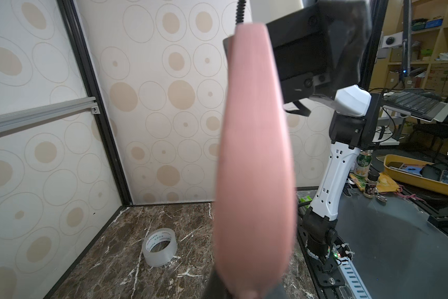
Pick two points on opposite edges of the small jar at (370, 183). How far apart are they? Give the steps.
Real span ≈ 11.7 cm
Endpoints: (368, 197), (373, 171)
Apparent span = √((373 - 368)² + (197 - 171)²) = 26 px
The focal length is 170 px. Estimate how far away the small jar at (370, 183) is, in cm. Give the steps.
Distance from the camera = focal length × real span / apparent span = 170 × 11.7 / 26 = 76.5 cm
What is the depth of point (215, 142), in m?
0.752
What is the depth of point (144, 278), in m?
0.063
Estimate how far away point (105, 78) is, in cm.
65.0
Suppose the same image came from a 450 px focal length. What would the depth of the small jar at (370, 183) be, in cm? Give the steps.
Distance from the camera = focal length × real span / apparent span = 450 × 11.7 / 26 = 202.5 cm
